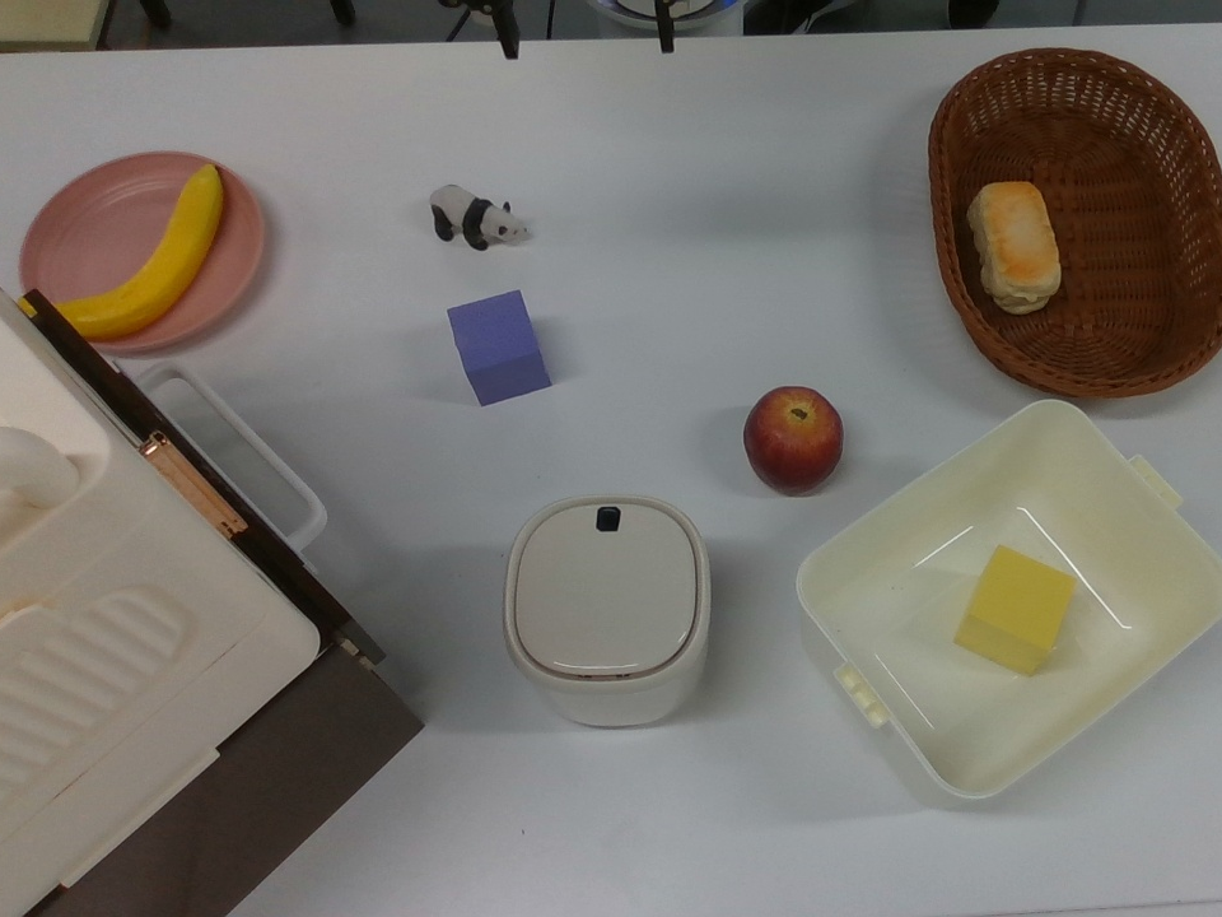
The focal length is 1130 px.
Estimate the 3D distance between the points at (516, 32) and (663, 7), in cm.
9.7
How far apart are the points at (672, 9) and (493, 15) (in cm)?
10.3
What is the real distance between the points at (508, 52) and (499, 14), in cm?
3.0
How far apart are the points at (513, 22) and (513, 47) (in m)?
0.015
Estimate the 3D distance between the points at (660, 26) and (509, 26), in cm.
8.8
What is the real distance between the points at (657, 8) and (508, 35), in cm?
9.0
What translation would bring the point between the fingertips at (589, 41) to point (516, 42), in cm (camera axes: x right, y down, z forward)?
-4.3, 0.3, -0.6
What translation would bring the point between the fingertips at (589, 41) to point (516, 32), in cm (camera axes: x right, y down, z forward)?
-4.3, -0.3, -0.5
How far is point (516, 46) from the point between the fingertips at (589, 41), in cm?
4.4
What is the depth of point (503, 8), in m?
0.645
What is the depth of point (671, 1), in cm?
63.7
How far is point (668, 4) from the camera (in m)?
0.638
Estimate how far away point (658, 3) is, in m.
0.637
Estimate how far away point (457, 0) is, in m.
0.631
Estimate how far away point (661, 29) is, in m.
0.657
